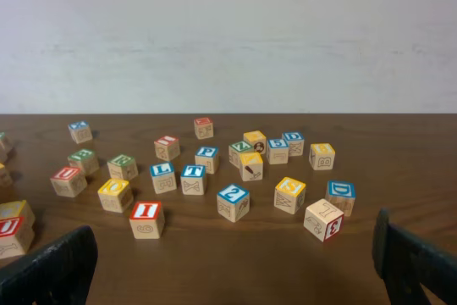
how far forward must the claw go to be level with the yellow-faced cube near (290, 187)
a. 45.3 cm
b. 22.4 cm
b. 22.4 cm

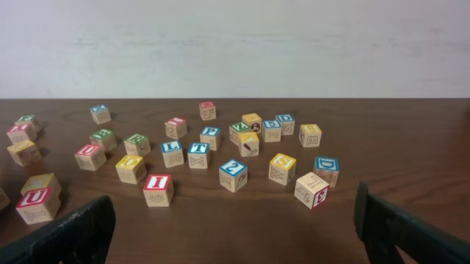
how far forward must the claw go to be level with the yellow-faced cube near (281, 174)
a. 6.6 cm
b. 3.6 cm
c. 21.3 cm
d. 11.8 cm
c. 21.3 cm

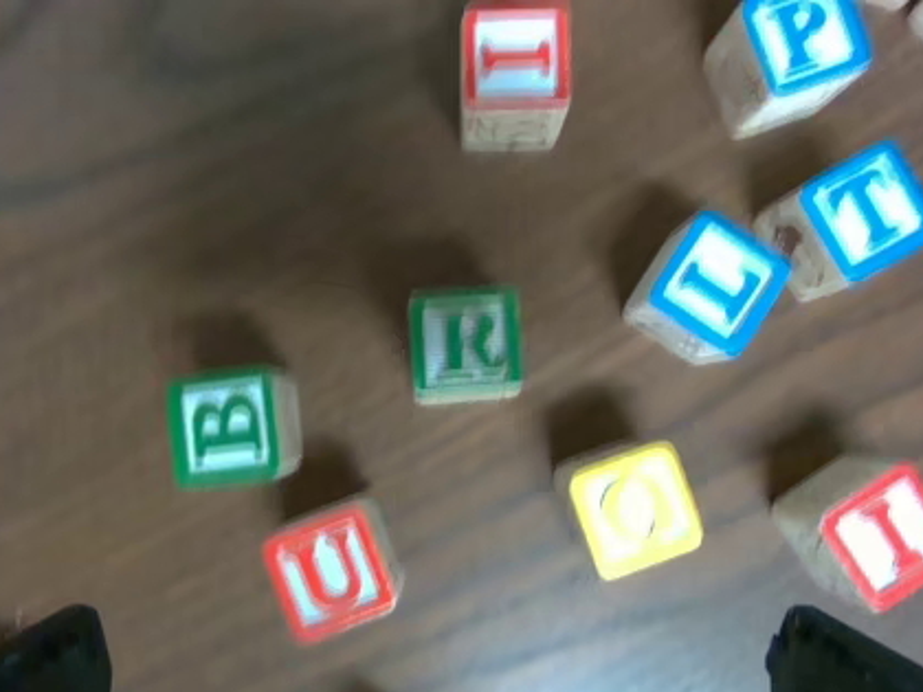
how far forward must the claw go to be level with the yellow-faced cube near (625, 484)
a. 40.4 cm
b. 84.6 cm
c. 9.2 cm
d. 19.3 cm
c. 9.2 cm

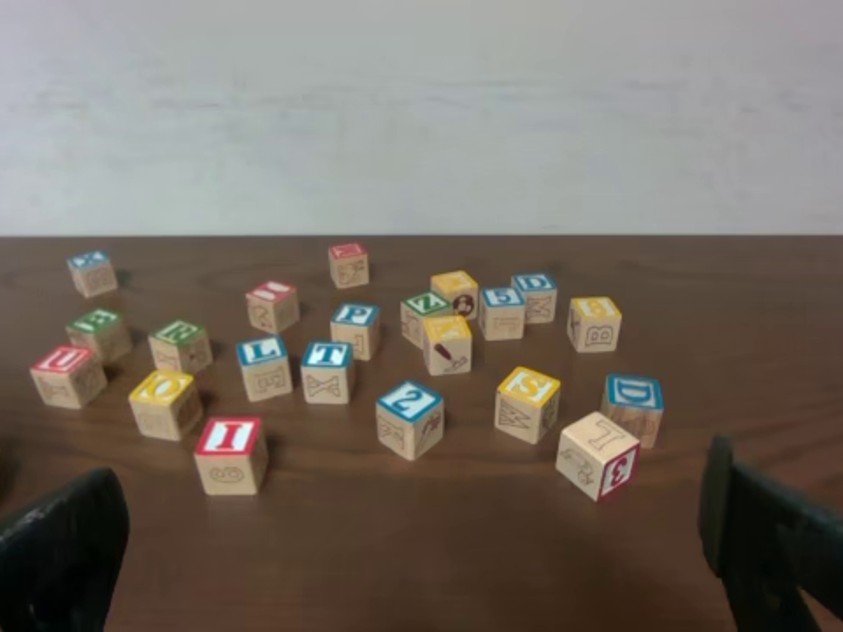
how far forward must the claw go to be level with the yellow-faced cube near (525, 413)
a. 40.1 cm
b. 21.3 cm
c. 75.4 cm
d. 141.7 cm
b. 21.3 cm

